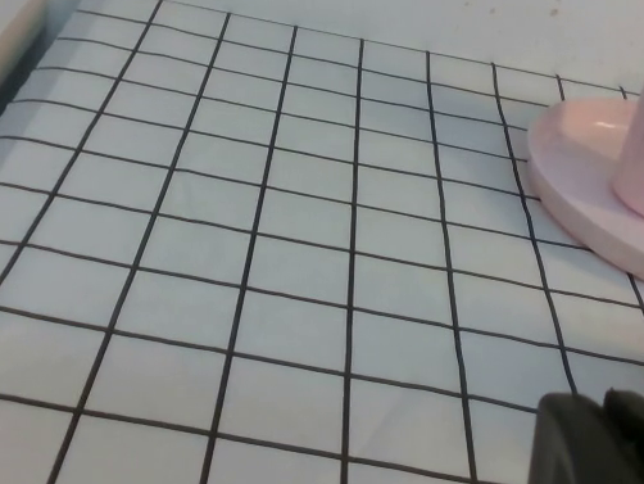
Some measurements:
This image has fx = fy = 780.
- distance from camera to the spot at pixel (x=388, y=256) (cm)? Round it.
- 39 cm.
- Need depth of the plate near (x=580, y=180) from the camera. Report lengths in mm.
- 479 mm.
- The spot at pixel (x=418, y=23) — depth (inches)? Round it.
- 23 in.
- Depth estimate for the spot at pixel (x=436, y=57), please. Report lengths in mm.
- 585 mm.
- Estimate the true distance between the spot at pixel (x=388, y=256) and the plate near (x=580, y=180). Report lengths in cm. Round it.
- 16 cm.
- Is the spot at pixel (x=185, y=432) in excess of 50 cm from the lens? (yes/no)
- No.
